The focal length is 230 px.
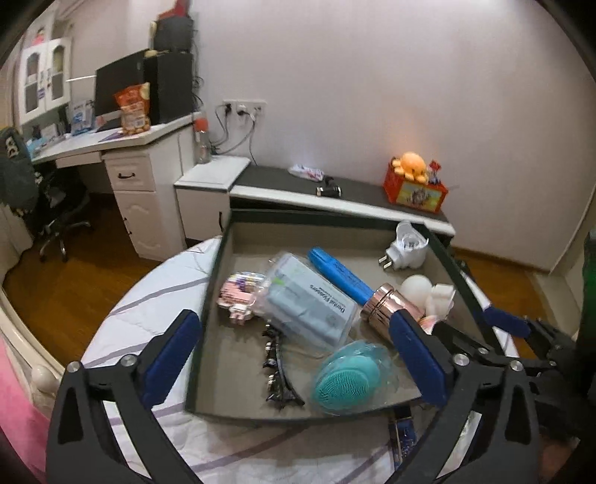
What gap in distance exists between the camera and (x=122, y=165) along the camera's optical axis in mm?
767

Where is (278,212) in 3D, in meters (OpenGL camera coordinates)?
(-0.017, 0.040, -0.283)

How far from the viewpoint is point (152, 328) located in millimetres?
194

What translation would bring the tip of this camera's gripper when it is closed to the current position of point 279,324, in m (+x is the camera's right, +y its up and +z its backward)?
(-0.011, -0.033, -0.060)

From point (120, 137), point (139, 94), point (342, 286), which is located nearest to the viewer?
point (342, 286)

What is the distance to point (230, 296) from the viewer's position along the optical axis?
207 mm

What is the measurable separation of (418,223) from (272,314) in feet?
0.81

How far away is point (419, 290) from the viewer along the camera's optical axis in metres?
0.22

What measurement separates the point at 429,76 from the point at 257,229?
1.29 m

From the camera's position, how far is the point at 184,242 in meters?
1.22

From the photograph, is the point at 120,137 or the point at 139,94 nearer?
the point at 139,94

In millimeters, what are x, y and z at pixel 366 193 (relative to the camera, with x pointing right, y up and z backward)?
(398, 278, -1164)

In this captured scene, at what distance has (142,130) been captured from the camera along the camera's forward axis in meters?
0.74

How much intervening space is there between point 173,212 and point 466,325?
47.37 inches

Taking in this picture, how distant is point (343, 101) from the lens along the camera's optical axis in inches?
39.66

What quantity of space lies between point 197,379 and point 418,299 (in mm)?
219

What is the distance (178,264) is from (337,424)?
0.25 m

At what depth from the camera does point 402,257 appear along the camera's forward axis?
277mm

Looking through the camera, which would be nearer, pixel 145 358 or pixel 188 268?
pixel 145 358

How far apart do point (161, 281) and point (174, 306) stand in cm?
4.2

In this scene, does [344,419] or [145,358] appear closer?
[145,358]

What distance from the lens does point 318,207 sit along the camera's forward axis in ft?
3.29

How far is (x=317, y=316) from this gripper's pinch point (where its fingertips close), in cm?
6.3

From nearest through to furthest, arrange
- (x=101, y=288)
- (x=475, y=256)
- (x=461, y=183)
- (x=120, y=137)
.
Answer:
(x=120, y=137) → (x=101, y=288) → (x=461, y=183) → (x=475, y=256)

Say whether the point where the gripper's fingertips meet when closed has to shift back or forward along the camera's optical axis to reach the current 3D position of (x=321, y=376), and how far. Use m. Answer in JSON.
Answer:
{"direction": "forward", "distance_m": 0.020}

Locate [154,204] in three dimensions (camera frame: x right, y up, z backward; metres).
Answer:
(-0.638, 0.188, -0.912)

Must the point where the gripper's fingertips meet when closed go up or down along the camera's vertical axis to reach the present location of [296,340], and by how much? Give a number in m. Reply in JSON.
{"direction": "down", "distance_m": 0.052}
